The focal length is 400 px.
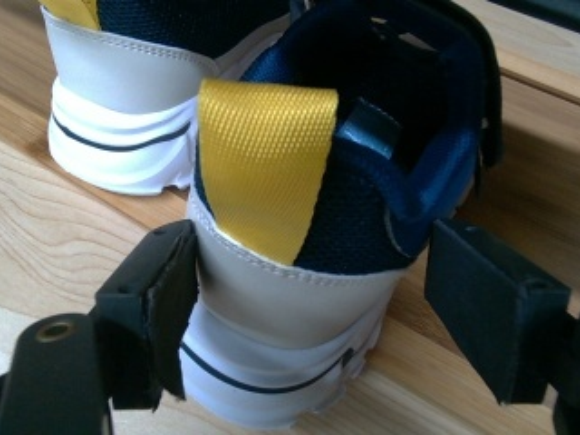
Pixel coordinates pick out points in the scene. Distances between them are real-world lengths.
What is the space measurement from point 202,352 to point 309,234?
2.00 inches

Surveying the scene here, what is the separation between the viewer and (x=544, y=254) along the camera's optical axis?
0.632ft

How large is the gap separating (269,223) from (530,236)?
17.0 centimetres

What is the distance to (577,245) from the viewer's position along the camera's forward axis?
0.197 metres

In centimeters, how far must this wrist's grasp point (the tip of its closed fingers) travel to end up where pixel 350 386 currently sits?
7.8

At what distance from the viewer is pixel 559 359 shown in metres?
0.068

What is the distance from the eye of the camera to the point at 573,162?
224mm

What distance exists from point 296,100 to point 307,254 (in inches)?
1.28

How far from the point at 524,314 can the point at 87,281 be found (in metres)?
0.167

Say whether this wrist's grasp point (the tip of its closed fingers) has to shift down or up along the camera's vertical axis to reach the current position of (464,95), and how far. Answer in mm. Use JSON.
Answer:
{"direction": "up", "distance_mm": 36}

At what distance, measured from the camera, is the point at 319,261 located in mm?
92

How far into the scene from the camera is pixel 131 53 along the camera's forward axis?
5.61 inches

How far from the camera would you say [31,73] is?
227 millimetres

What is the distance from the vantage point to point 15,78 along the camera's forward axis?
0.224 m

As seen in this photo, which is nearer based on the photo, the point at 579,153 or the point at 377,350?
the point at 377,350

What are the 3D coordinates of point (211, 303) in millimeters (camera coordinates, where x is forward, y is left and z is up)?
(98, 20, -22)

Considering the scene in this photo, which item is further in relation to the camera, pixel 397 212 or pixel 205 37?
pixel 205 37

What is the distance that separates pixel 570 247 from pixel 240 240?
0.186 m

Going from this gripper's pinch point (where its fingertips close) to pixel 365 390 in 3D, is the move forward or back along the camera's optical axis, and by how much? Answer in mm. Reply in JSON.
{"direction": "forward", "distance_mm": 44}

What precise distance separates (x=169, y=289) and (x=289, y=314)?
37mm

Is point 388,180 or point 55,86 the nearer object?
point 388,180

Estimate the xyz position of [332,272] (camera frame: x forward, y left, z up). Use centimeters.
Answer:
(9.9, -1.1, -1.4)

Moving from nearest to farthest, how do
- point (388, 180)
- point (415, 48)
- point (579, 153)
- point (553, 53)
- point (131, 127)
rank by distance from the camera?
1. point (388, 180)
2. point (415, 48)
3. point (131, 127)
4. point (579, 153)
5. point (553, 53)

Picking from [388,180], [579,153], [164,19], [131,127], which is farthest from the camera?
[579,153]

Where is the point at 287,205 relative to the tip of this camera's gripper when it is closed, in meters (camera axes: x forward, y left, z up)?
(-0.035, 0.007, 0.009)

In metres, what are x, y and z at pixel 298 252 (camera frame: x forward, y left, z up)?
(0.084, -0.002, -0.008)

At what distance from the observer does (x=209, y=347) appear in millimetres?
106
